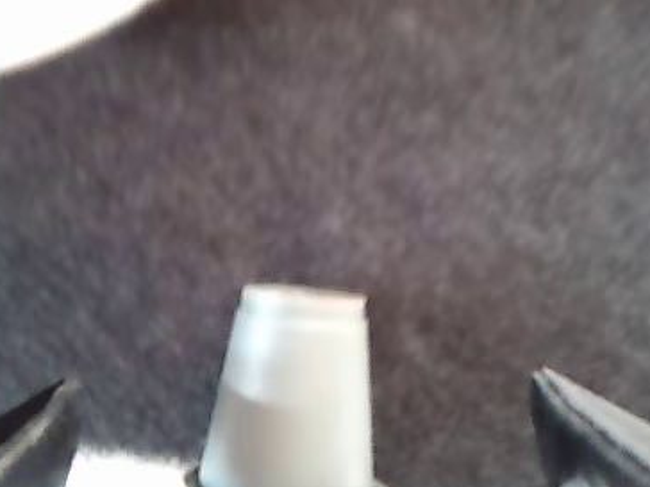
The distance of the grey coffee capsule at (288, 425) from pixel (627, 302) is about seventy-three millimetres.
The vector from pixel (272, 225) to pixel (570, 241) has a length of fifty-seven millimetres.
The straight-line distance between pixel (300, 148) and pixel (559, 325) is sixty-two millimetres.
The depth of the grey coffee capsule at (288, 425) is one hundred thirty-five millimetres.
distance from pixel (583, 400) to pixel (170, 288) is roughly seventy-five millimetres
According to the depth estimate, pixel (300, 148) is one hundred forty-nine millimetres from the camera.
